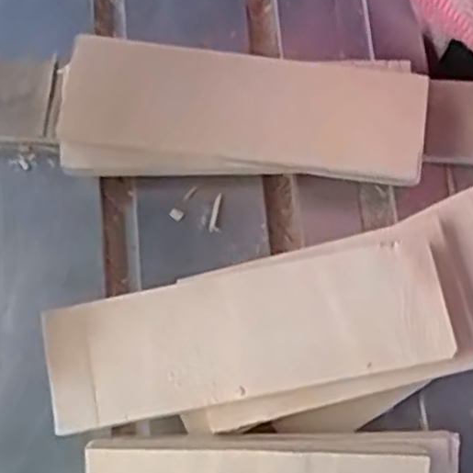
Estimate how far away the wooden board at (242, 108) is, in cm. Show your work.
Endpoints: (60, 103), (425, 145)
Actual size ≈ 23.4 cm
Apparent size = sqrt((425 - 60)^2 + (145 - 103)^2) = 367 px
Focal length ≈ 700 px
Depth = focal length * actual size / apparent size = 700 * 23.4 / 367 = 44.6 cm
